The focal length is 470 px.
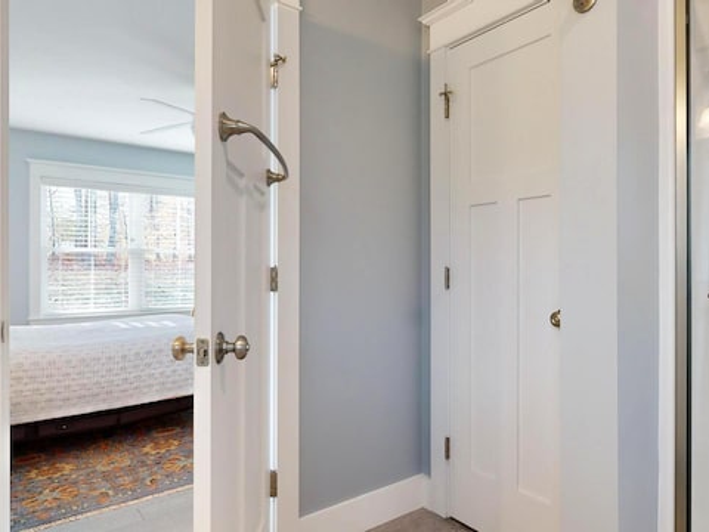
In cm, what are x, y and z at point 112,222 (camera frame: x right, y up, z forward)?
(-263, 48, 536)

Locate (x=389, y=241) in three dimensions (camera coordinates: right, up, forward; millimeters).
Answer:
(160, 110, 2109)

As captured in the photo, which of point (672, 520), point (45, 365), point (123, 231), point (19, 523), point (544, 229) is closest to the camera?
point (672, 520)

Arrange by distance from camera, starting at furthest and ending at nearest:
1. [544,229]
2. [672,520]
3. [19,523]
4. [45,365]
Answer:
[45,365], [19,523], [544,229], [672,520]

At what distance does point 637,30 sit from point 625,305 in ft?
2.32

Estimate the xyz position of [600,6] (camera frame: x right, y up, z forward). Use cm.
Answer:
(63, 66, 115)

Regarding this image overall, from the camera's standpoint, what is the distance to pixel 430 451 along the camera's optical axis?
7.07ft

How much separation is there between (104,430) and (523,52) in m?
3.50

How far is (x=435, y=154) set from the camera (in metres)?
2.12

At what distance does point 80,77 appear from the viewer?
3.45 metres

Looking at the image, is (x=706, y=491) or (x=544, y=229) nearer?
(x=706, y=491)

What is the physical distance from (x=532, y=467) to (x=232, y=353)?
49.5 inches

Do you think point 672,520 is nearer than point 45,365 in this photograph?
Yes

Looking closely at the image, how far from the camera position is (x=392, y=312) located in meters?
2.12

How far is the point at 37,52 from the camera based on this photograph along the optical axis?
10.0ft

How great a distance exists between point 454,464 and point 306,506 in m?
0.65

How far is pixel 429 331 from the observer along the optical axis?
2169 mm

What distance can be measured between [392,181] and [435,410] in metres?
1.06

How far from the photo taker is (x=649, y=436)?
115cm

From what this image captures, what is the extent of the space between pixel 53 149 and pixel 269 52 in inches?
172

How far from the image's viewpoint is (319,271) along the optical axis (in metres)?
1.90

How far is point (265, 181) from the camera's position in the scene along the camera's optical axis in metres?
1.52

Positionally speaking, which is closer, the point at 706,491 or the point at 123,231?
the point at 706,491
